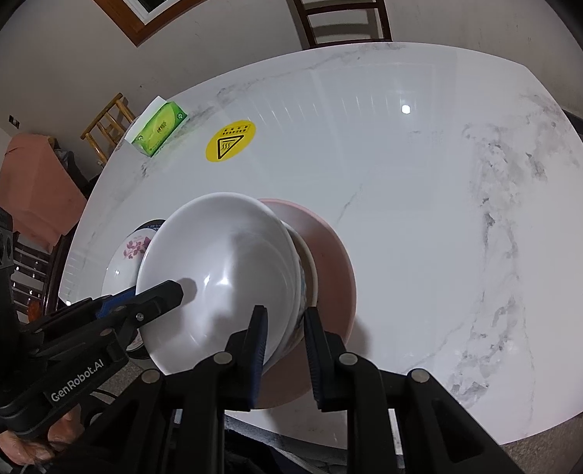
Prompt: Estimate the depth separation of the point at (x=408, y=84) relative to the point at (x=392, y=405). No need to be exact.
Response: 0.24m behind.

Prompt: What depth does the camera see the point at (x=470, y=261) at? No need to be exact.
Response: Roughly 0.18m from the viewpoint.

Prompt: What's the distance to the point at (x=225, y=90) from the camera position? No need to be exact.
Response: 0.48m, roughly.

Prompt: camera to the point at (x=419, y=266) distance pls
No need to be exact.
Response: The camera is 0.20m from the point at (x=419, y=266).

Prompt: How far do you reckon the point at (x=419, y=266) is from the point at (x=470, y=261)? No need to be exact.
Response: It's about 0.06m.

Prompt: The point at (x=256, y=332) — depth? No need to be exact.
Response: It's 0.09m away.

